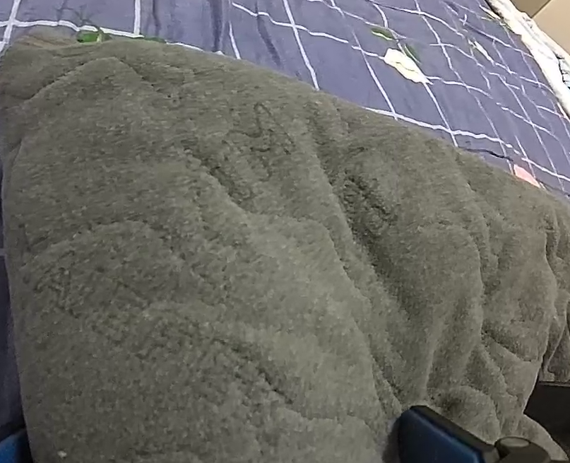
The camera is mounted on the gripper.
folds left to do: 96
Q: Tell me the distance from the viewpoint to the grey fleece pants seen at x=262, y=249. Give it in inches. Leave out the unit.
A: 5
Q: Straight-line distance, pixel x=167, y=182 to the grey fleece pants seen at x=262, y=249 (inches)? Leave out the unit.
A: 1
Q: How far away does pixel x=167, y=182 sit from the point where this was shot (inches)? Leave out the unit.
A: 5
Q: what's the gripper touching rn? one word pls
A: Fabric
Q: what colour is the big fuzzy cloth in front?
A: The fuzzy cloth is grey.
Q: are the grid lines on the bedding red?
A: No, they're white.
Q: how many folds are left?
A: 96 folds
